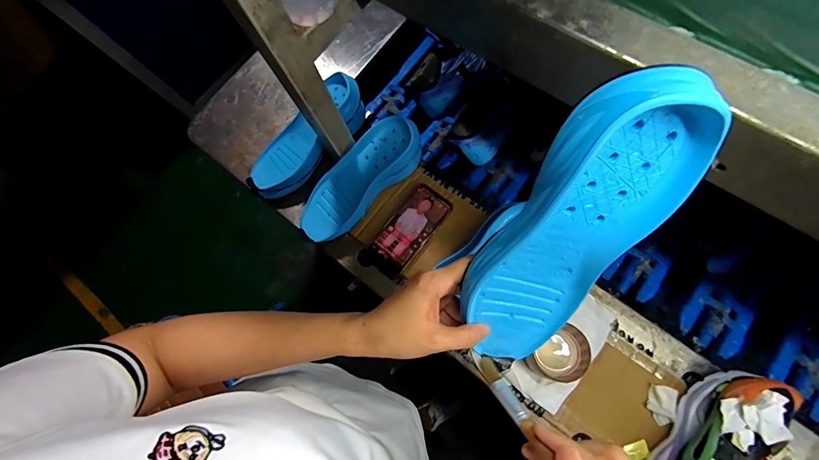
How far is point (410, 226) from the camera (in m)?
0.622
